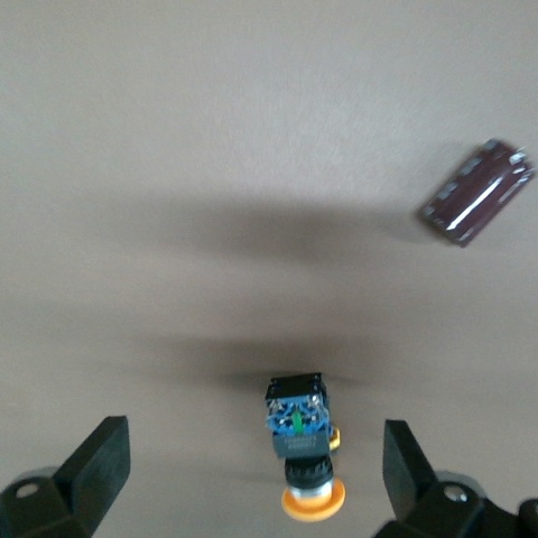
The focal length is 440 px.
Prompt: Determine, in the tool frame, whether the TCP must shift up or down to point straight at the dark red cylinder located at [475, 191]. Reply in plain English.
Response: Shift up.

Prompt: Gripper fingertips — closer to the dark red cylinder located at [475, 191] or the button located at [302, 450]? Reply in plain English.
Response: Should be the button.

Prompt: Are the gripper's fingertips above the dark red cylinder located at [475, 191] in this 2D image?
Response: No.

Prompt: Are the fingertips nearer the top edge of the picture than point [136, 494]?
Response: Yes.

